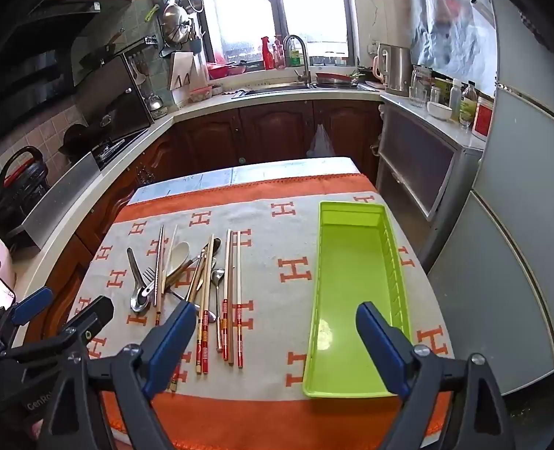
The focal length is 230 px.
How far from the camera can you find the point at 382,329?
8.5cm

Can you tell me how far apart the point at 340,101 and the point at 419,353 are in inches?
45.73

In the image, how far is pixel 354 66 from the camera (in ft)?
4.217

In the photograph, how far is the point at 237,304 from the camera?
298 millimetres

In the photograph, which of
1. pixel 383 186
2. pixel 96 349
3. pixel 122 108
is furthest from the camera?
pixel 383 186

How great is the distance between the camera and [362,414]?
0.170 m

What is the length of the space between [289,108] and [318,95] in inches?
6.19

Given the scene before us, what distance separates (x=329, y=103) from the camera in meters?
0.986

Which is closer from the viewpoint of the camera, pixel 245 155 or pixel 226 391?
pixel 226 391

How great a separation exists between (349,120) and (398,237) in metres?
0.900

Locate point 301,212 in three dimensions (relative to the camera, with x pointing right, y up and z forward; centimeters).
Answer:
(4.7, 2.4, 43.7)

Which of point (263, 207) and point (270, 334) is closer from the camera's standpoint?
point (270, 334)

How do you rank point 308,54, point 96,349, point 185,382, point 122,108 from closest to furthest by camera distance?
point 185,382 → point 96,349 → point 122,108 → point 308,54

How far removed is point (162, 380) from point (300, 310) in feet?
0.791

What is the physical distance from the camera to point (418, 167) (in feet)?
2.434

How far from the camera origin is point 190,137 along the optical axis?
1.080 m

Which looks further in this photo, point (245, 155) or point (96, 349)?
point (245, 155)

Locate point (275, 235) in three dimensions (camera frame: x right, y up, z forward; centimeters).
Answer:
(-0.2, -1.9, 39.7)

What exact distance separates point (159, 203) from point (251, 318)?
1.347ft

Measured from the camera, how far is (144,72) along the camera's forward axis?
91.1 centimetres

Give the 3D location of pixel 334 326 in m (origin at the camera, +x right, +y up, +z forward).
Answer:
(0.074, -0.129, 0.260)

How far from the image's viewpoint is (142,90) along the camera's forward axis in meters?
0.963

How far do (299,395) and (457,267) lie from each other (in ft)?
2.142
